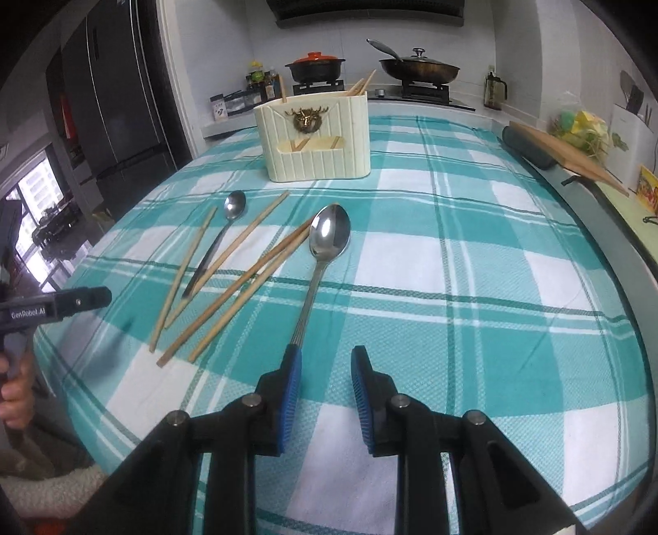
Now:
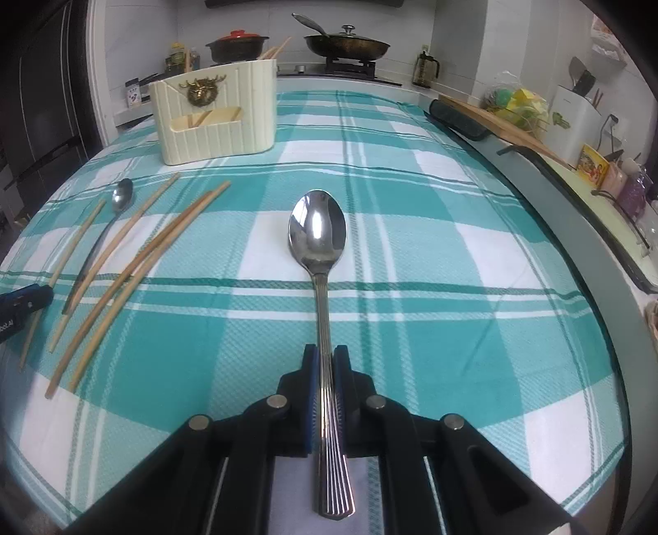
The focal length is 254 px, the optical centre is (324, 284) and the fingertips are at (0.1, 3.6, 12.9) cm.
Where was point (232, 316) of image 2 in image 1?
[351, 312]
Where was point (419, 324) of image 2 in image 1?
[490, 329]
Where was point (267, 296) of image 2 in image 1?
[379, 299]
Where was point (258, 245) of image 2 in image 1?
[369, 259]
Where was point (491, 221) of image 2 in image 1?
[554, 249]
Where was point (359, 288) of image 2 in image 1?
[448, 299]
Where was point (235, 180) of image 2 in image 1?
[342, 202]
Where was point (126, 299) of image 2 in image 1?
[253, 291]
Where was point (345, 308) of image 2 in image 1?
[437, 313]
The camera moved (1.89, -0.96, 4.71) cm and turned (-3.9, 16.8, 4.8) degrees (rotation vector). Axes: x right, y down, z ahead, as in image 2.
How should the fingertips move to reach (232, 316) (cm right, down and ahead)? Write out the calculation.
Same point in image 1: (351, 312)
Lens distortion: too large to triangulate
Depth by eye ≈ 13.6 cm
Right of the camera ≈ -5.2 cm
Down from the camera ≈ 1.8 cm
From the fingertips = (right, down, depth) − fingertips = (-5.2, 1.8, 13.6) − (0.1, 3.6, 12.9) = (-5.3, -1.8, 0.7) cm
Between the fingers? no
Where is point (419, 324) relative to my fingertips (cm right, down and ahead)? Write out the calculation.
Same point in image 1: (490, 329)
Lens distortion: too large to triangulate
Depth by eye ≈ 14.0 cm
Right of the camera ≈ 5.6 cm
Down from the camera ≈ 2.3 cm
From the fingertips = (right, down, depth) − fingertips = (5.6, 2.3, 14.0) − (0.1, 3.6, 12.9) = (5.5, -1.3, 1.1) cm
Between the fingers? no
